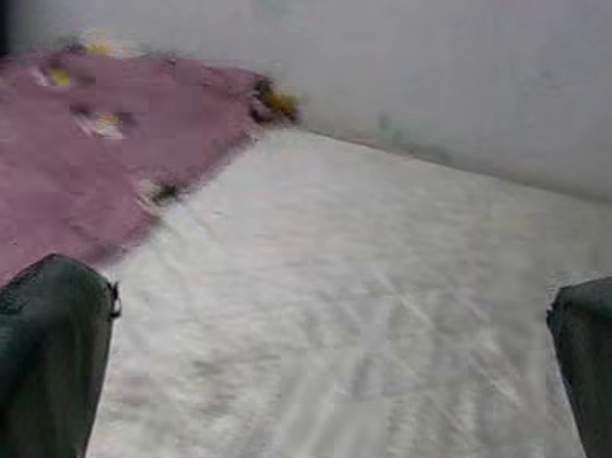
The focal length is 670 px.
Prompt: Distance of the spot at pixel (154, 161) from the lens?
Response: about 1.153 meters

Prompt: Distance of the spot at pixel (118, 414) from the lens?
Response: about 0.641 meters

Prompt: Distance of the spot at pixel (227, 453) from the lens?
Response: about 0.615 meters

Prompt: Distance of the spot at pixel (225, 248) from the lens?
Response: about 0.960 meters

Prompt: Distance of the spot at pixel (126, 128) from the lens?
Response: about 1.261 meters

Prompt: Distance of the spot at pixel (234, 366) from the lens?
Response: about 0.731 meters

